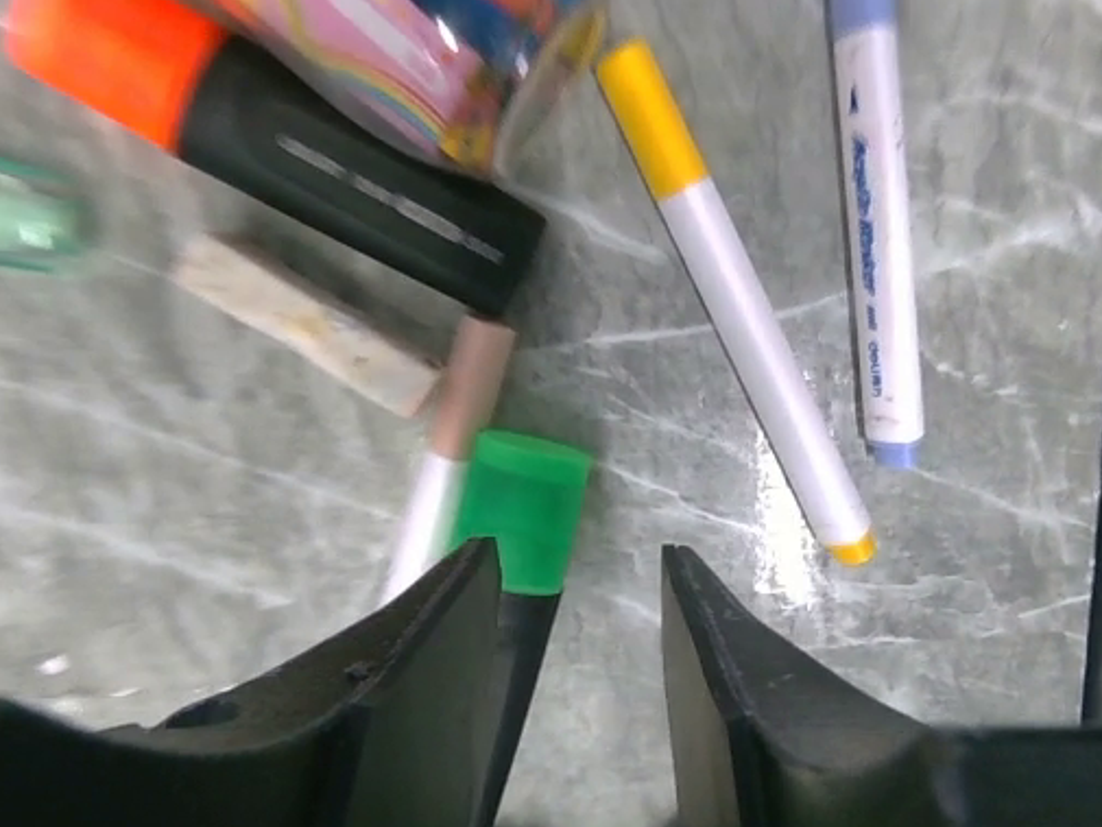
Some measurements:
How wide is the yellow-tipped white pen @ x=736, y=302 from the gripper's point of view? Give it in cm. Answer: approx. 1.3 cm
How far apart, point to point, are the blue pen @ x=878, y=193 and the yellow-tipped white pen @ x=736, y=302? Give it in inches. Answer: approx. 1.4 in
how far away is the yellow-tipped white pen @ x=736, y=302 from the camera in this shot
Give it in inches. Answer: approx. 7.2 in
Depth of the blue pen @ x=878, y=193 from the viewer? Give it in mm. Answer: approx. 178 mm
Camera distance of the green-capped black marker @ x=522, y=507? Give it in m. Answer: approx. 0.181 m
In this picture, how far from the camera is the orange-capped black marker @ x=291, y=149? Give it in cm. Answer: approx. 16.7 cm
